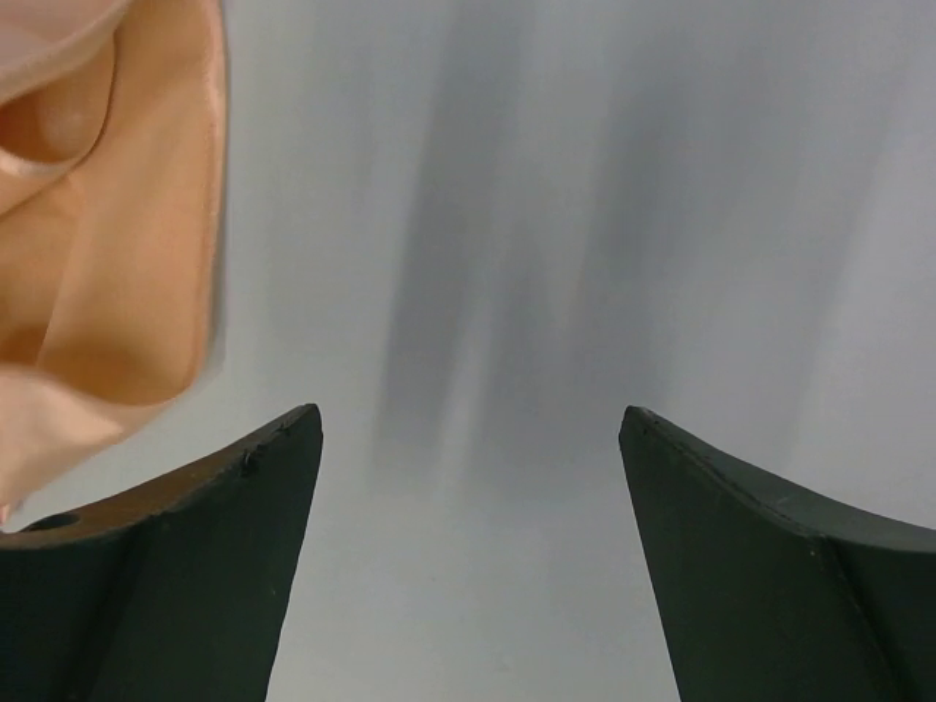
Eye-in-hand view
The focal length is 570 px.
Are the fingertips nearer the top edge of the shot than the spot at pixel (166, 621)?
yes
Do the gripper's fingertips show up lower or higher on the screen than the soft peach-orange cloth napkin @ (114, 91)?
lower
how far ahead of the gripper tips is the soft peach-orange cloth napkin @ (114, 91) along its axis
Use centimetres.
11.6
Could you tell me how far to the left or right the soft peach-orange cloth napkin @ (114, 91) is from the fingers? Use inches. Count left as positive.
+4.9
